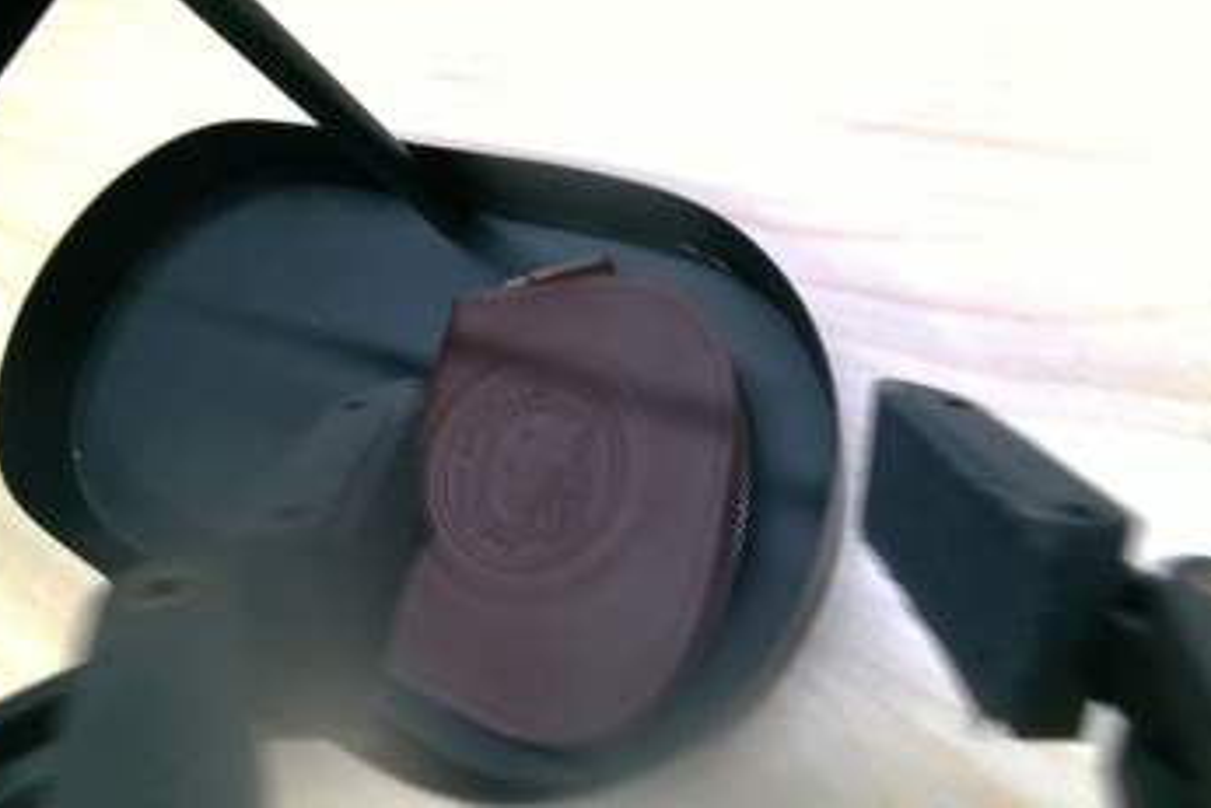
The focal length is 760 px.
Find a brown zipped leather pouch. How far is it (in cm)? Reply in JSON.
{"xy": [579, 494], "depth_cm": 17.3}
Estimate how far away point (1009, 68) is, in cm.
20.3
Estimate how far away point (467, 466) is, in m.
0.185
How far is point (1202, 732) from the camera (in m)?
0.054
